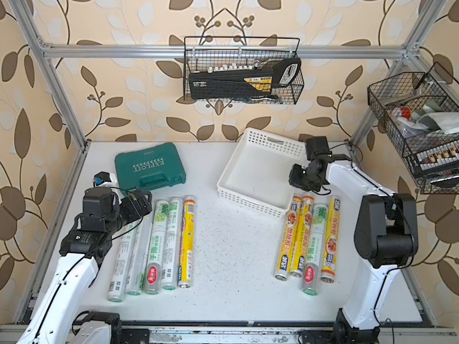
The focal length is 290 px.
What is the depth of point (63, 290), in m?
0.476
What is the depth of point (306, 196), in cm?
101.7
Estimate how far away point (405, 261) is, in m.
0.553
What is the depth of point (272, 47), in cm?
92.3
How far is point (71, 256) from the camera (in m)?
0.526
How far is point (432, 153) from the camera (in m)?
0.710
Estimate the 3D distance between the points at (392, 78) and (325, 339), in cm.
75.8
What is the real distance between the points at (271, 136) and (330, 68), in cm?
31.8
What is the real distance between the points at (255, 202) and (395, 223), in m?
0.434
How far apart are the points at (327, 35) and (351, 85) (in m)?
0.235
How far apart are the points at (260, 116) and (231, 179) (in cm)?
28.2
